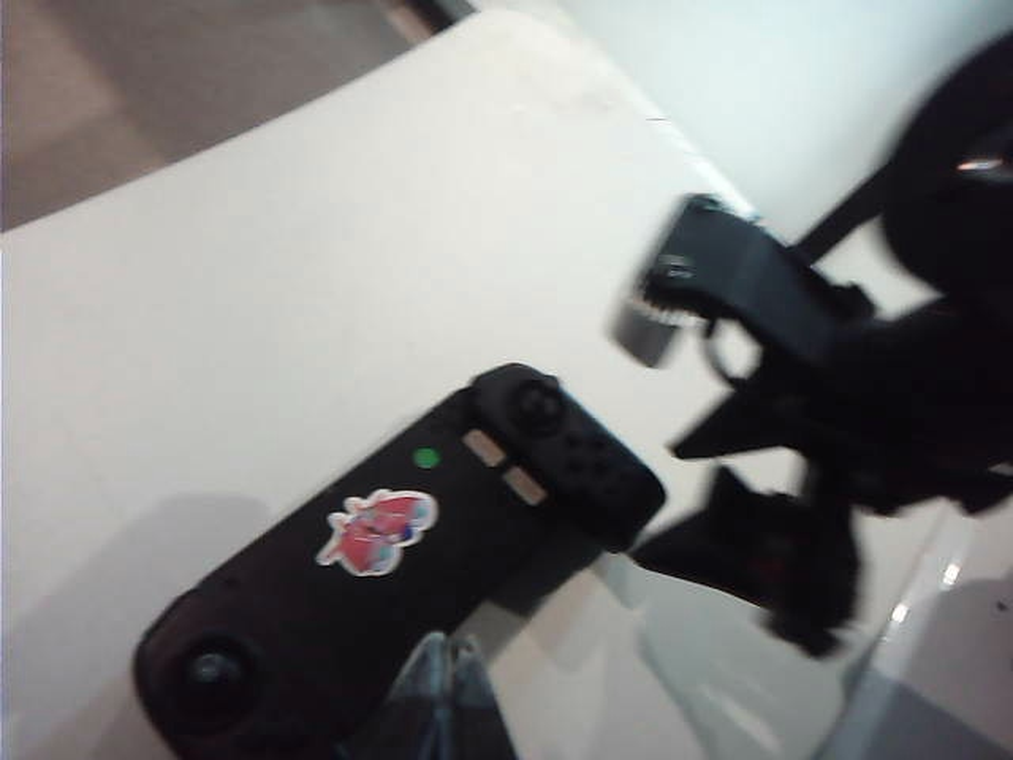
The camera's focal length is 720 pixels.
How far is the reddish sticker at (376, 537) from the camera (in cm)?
29.1
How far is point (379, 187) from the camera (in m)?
0.413
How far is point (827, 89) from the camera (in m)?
1.104
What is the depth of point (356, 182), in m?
0.408
